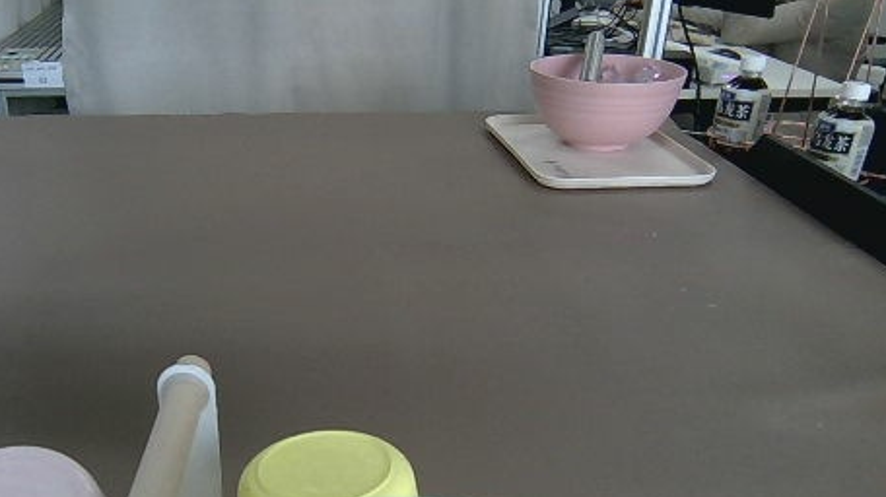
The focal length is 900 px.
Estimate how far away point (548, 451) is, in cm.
58.0
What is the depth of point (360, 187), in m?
1.050
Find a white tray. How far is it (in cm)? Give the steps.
Position in the image: (653, 162)
Edge pixels: (506, 146), (714, 174)
Size in the image = √((714 − 506)² + (174 − 146)²) = 210 px
True size ≈ 25.2 cm
Depth = focal length × true size ÷ size in the image = 900 × 25.2 ÷ 210 = 108.0 cm
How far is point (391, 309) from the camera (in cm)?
76.4
